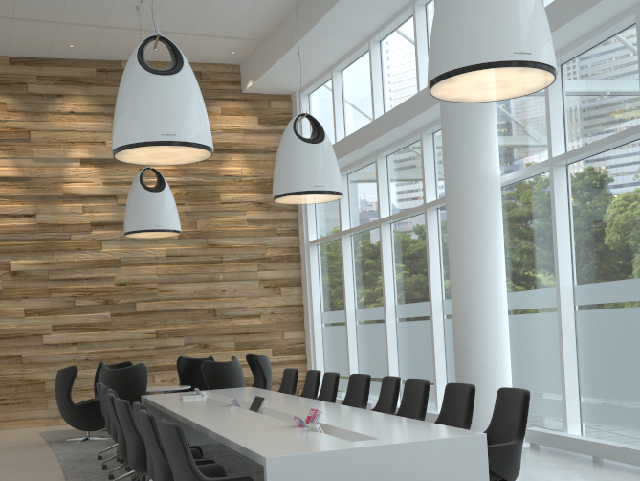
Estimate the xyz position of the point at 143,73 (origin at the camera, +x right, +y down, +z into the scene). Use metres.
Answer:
(-1.48, -1.39, 7.37)

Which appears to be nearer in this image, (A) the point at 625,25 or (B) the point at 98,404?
(A) the point at 625,25

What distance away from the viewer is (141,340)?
52.1ft

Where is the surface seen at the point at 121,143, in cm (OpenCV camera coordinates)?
(-168, -81, 731)

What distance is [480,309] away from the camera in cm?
973

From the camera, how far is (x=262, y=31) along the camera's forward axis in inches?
600

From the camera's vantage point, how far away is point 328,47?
14569 mm

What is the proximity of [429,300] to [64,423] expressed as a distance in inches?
286

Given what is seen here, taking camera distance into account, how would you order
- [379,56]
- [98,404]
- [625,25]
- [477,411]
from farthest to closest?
[379,56], [98,404], [477,411], [625,25]

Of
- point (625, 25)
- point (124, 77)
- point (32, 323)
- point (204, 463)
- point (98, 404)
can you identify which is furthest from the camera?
point (32, 323)

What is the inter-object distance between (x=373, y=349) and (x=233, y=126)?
534 centimetres

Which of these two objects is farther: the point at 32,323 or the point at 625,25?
the point at 32,323

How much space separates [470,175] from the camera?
9900 mm

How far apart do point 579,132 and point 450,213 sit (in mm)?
1727

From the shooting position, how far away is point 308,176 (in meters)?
10.2

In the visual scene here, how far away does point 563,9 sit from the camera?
27.8ft

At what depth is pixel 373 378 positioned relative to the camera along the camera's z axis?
1450 cm

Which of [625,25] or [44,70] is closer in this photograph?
[625,25]

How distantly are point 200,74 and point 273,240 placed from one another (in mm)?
3465

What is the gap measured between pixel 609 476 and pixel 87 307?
10787 millimetres

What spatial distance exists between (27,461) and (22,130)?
23.2 ft

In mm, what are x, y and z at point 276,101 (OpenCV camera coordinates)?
(-844, -2715, 17125)

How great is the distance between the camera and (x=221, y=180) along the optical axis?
54.7ft
